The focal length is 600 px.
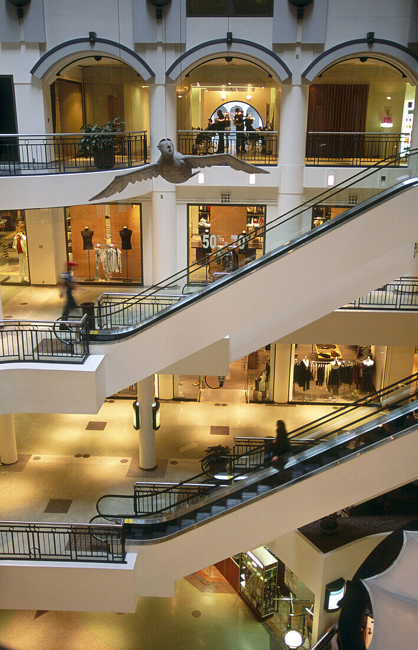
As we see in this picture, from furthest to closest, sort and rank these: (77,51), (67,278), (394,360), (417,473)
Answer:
(394,360) > (77,51) > (67,278) > (417,473)

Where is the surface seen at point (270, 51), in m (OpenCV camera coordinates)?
(1.40, -6.20, 13.67)

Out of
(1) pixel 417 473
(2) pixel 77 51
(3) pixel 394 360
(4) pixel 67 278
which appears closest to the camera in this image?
(1) pixel 417 473

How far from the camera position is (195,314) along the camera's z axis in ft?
32.8

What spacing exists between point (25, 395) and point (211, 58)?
29.6 feet

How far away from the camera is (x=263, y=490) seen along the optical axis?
9.91m

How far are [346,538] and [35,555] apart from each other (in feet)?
17.8

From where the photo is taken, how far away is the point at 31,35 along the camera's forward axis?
13.8 m

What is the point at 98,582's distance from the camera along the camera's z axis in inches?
390

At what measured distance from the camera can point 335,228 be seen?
29.6ft

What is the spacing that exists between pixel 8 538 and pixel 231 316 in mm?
5616

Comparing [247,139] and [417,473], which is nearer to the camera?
[417,473]

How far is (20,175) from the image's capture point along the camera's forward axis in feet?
37.7

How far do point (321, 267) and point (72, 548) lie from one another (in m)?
6.10

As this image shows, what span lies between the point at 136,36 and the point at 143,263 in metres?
5.63

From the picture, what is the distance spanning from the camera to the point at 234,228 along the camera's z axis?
1572 cm

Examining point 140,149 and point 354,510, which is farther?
point 140,149

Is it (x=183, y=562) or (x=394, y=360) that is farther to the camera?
(x=394, y=360)

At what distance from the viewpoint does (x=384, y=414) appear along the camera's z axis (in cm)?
959

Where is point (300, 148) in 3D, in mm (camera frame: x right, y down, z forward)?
(2186, -4197, 14367)

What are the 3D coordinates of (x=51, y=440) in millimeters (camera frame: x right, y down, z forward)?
(-3935, 2876, 15031)

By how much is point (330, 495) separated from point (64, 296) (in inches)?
319

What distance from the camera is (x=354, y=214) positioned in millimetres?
9000
